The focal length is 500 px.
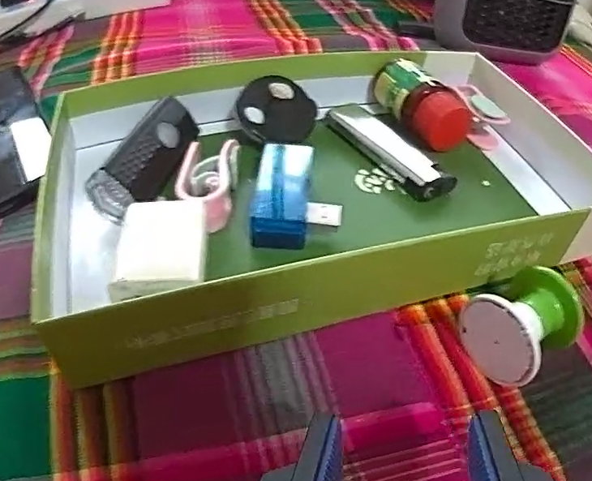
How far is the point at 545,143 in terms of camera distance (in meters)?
0.235

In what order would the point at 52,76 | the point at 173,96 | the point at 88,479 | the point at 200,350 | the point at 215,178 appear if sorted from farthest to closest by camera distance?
the point at 52,76 > the point at 173,96 > the point at 215,178 > the point at 200,350 > the point at 88,479

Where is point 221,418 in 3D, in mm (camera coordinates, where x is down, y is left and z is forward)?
(54, 24, 146)

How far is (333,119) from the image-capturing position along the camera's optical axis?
10.03 inches

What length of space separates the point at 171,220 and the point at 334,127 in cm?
11.3

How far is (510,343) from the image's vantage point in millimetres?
142

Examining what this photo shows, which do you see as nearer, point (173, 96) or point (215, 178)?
point (215, 178)

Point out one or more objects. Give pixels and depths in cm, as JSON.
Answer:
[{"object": "green box", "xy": [273, 314], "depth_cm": 15.4}]

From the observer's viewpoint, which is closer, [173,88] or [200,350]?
[200,350]

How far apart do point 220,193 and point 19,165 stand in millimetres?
119

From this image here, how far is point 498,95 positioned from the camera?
265 millimetres

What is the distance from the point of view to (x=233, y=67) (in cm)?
24.3

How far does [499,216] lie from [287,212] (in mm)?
100

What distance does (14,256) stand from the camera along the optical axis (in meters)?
0.192

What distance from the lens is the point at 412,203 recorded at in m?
0.219

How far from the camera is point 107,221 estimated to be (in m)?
0.204

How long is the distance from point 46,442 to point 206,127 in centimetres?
16.9

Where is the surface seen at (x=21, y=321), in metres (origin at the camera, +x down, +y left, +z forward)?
(0.027, 0.106, 0.168)
